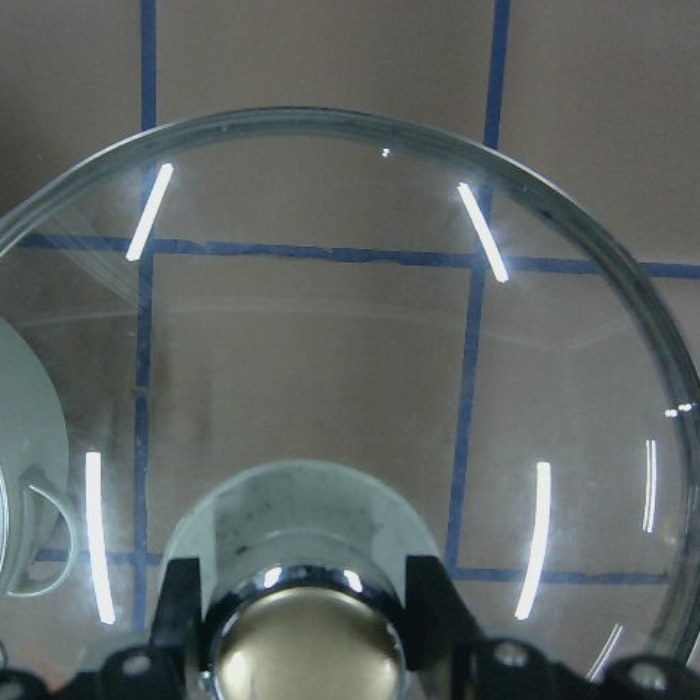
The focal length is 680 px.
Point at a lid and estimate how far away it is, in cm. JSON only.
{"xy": [360, 298], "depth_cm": 48.2}
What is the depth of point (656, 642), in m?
0.20
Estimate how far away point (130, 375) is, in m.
0.49
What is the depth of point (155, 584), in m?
0.50
